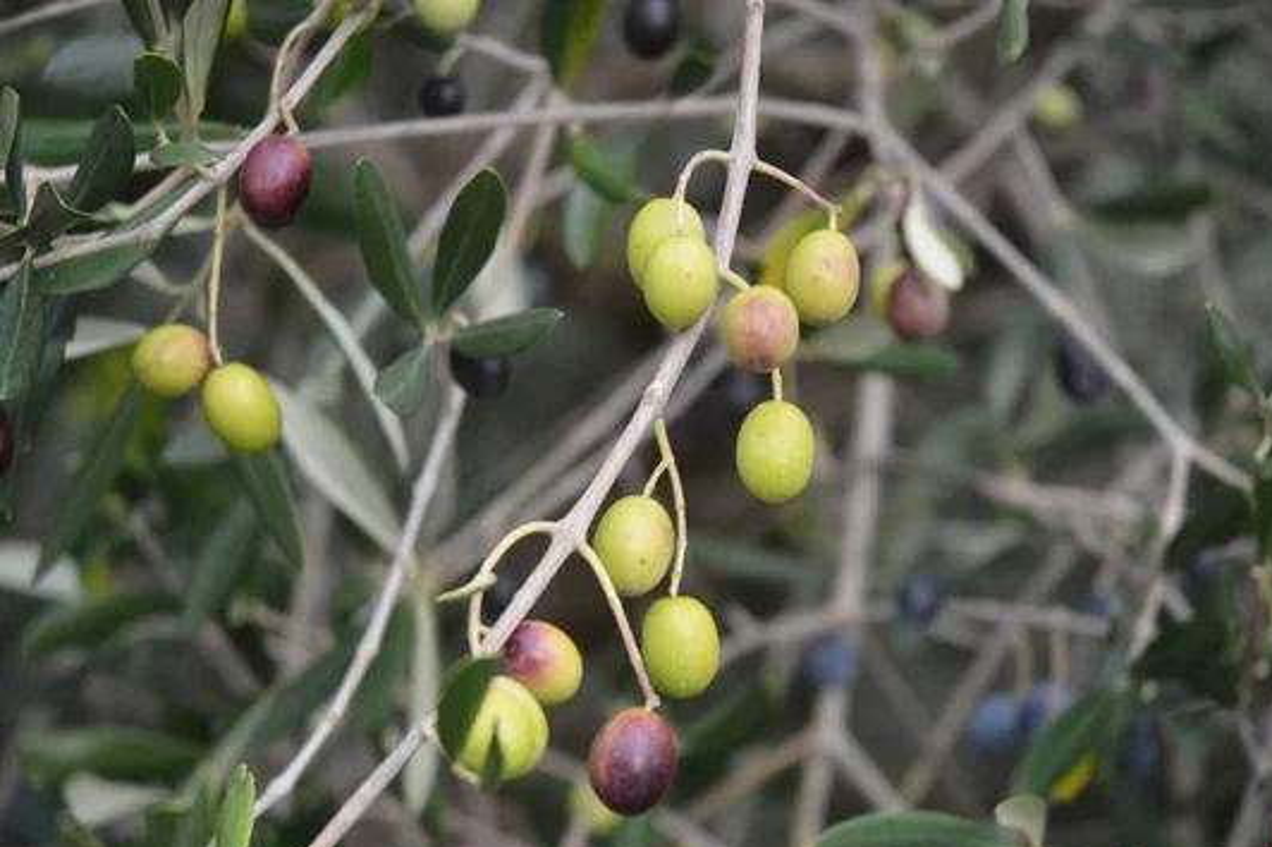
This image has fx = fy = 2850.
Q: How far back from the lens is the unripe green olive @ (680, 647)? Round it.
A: ~0.52 metres.
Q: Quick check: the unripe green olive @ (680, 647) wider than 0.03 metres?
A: No.
